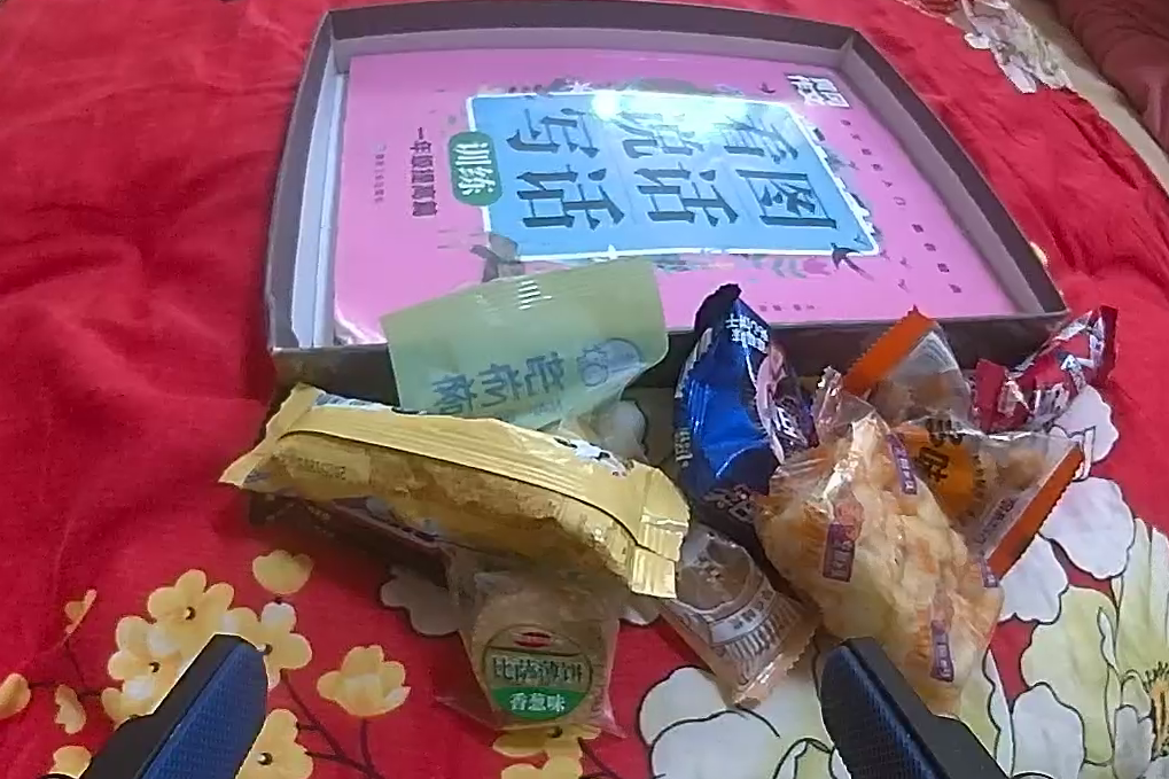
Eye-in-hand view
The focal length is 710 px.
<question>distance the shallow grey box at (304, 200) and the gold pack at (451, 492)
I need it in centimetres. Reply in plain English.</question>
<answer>The distance separating the shallow grey box at (304, 200) and the gold pack at (451, 492) is roughly 14.9 centimetres.</answer>
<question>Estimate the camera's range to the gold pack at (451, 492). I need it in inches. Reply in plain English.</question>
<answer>The camera sees the gold pack at (451, 492) at a depth of 6.2 inches.</answer>
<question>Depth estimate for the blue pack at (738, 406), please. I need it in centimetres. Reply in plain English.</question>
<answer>Looking through the camera, the blue pack at (738, 406) is about 18.1 centimetres away.</answer>
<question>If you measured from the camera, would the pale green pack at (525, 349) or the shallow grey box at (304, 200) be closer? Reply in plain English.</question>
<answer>Measured from the camera, the closer of the pale green pack at (525, 349) and the shallow grey box at (304, 200) is the pale green pack.</answer>
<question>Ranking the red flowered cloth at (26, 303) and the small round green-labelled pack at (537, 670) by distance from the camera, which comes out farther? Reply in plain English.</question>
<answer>When the red flowered cloth at (26, 303) and the small round green-labelled pack at (537, 670) are compared by camera distance, the farther is the red flowered cloth.</answer>
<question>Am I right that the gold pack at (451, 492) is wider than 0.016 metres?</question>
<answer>yes</answer>
